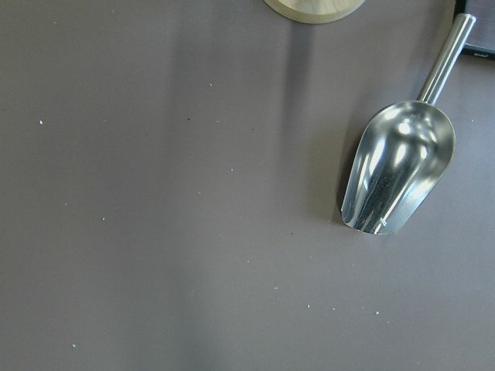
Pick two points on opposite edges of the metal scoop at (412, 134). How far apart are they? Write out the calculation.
Actual size ≈ 23.1 cm
Endpoints: (360, 229), (467, 38)
Size in pixels = √((467 - 360)² + (229 - 38)²) = 219 px
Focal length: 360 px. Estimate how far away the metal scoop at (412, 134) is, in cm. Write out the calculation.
Depth = focal length · actual size / size in pixels = 360 · 23.1 / 219 = 38.0 cm
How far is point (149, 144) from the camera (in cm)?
38.0
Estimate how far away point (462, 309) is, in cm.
42.6
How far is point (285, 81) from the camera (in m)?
0.393
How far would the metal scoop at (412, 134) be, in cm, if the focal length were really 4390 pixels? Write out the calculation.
Depth = focal length · actual size / size in pixels = 4390 · 23.1 / 219 = 463.1 cm
